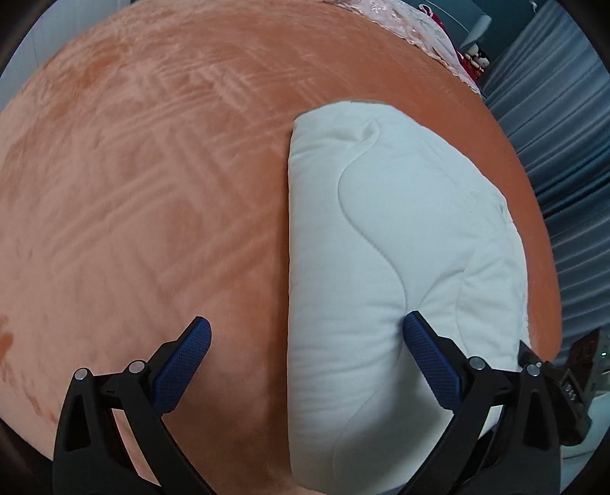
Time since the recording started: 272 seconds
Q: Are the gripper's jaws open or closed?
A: The gripper's jaws are open.
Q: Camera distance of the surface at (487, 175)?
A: I'd estimate 38.3 centimetres.
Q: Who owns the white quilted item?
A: I can't tell from the photo who owns it.
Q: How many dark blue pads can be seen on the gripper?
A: There are two dark blue pads on the gripper.
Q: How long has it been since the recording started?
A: It has been 272 seconds since the recording started.
